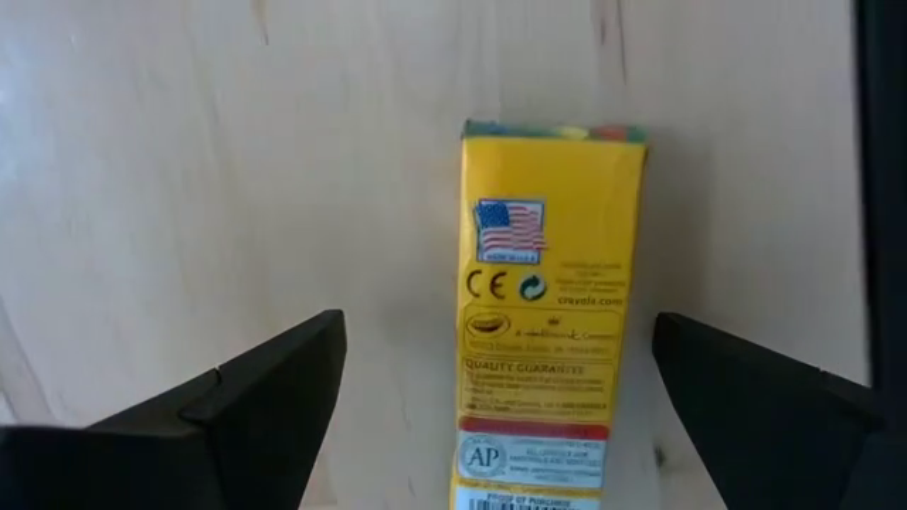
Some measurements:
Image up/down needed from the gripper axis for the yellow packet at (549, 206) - Up.
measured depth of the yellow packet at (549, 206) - 4 inches.
